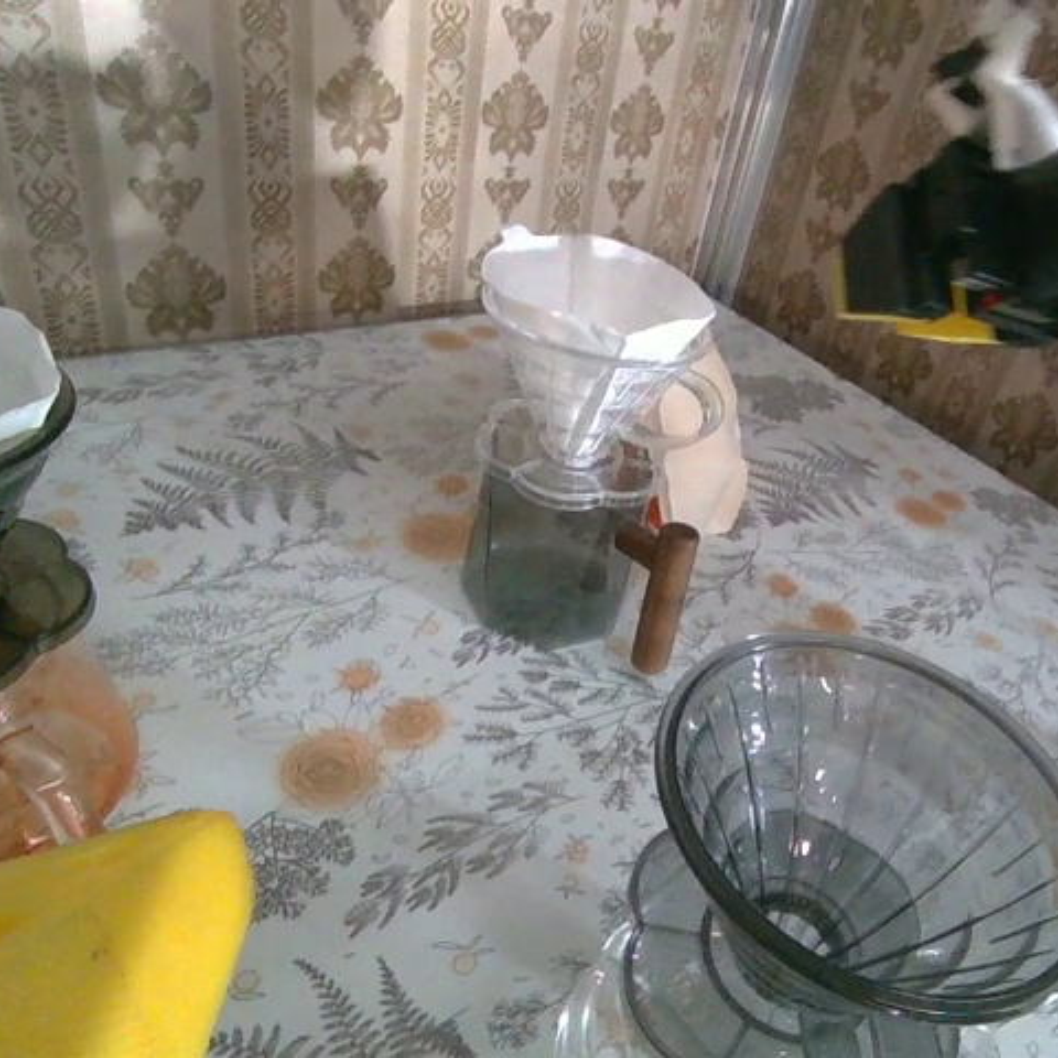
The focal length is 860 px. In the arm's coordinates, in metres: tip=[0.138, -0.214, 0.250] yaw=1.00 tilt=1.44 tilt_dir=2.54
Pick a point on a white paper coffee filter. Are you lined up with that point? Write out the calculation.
White paper coffee filter: pixel (1, 373)
Spot straight below the gripper: below the image
Offset right in the image ≈ -0.187 m
Offset up in the image ≈ 0.175 m
Image right, in the arm's axes = (cos(yaw), sin(yaw)) = (cos(1.00), sin(1.00)) = (0.540, 0.841)
Image up, in the arm's axes = (-sin(yaw), cos(yaw)) = (-0.841, 0.540)
Move = offset right * image right + offset up * image up = -0.187 * (0.540, 0.841) + 0.175 * (-0.841, 0.540) = (-0.248, -0.063) m
Goal = tip + move = (0.138, -0.214) + (-0.248, -0.063) = (-0.110, -0.277) m
Distance to move = sqrt((-0.248)^2 + (-0.063)^2) = 0.256 m
Lined up (within 0.02 m)? 0.256 >= 0.02, so no
